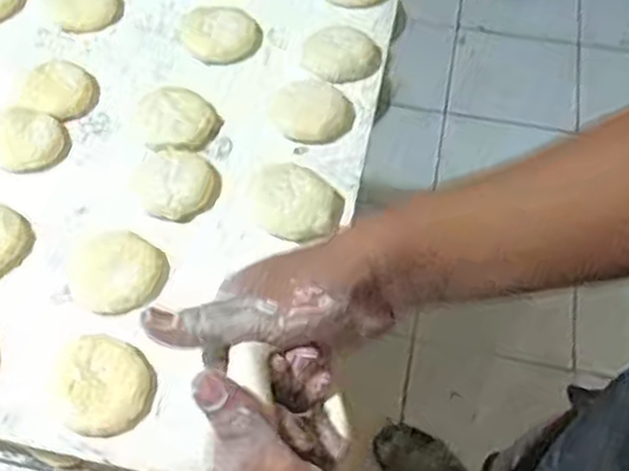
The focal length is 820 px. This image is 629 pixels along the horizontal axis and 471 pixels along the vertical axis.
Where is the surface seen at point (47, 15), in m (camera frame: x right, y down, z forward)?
(-0.274, -0.226, 0.817)

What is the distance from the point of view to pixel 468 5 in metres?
2.22

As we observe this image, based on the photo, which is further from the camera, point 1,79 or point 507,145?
point 507,145

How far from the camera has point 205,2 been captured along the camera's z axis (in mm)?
833

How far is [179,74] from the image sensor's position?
779 millimetres

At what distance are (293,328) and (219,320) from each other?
0.122ft

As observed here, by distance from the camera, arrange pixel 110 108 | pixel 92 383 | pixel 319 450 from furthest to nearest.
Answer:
1. pixel 110 108
2. pixel 92 383
3. pixel 319 450

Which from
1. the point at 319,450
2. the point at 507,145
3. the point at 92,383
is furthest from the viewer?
the point at 507,145

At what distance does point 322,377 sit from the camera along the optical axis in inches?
16.91

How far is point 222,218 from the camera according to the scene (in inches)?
27.18

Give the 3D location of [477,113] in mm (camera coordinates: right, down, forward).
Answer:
(402, -302, 2043)

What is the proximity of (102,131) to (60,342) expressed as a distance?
0.22m

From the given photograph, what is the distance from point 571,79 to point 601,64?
0.09 metres

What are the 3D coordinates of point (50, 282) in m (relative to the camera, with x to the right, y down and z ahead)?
(-0.212, 0.038, 0.646)

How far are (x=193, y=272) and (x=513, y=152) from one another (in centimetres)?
153.6

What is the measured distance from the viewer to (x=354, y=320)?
1.448ft

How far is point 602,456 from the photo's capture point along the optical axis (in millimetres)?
411

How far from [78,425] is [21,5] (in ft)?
1.56

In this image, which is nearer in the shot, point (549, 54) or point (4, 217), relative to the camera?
point (4, 217)

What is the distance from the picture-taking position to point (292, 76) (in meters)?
0.77

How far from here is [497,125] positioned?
2.04m

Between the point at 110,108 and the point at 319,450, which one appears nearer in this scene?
the point at 319,450

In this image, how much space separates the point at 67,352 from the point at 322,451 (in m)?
0.28
